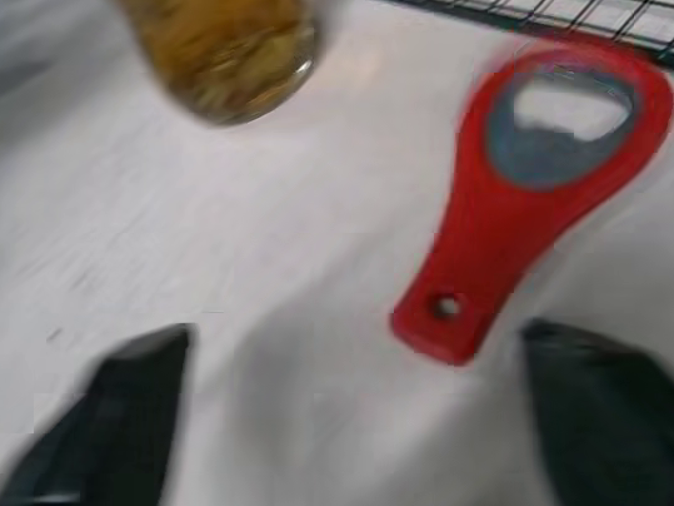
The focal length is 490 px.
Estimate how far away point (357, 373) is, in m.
0.110
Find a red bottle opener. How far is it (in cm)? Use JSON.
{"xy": [527, 180], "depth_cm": 11.4}
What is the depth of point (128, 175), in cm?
17.0
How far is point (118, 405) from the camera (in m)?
0.070
